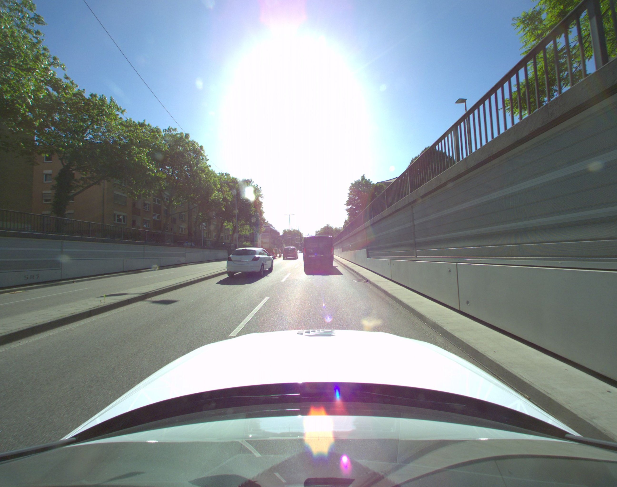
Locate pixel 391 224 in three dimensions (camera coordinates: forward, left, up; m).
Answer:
(8.37, -2.86, 0.62)

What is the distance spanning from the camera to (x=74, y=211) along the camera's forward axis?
101 ft

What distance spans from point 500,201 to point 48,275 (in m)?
18.9

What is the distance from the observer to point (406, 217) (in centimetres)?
700

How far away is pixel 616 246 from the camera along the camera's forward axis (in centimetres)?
213

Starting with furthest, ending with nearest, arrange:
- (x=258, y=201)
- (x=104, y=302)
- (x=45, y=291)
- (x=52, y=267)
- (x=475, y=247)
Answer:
(x=258, y=201), (x=52, y=267), (x=45, y=291), (x=104, y=302), (x=475, y=247)

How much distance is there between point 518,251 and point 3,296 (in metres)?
16.7

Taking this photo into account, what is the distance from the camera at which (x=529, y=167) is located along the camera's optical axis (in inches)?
116

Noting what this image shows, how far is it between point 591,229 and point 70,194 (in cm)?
3109

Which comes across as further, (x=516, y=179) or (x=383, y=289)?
(x=383, y=289)

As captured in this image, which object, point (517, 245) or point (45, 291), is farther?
point (45, 291)

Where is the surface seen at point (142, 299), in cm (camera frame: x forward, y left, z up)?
(651, 479, -160)

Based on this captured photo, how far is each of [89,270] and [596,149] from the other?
2062cm

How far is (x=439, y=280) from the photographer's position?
5112 millimetres

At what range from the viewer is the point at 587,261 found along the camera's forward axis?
2.35 metres

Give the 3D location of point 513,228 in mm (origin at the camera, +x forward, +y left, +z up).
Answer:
(3230, -2806, 185)

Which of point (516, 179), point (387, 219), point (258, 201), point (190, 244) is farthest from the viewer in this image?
point (258, 201)

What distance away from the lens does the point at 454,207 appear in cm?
458

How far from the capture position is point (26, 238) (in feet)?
36.8

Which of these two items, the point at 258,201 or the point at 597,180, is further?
the point at 258,201

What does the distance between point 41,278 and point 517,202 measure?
18816 millimetres

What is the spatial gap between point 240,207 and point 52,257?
3779 cm

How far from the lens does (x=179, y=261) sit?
77.8 feet
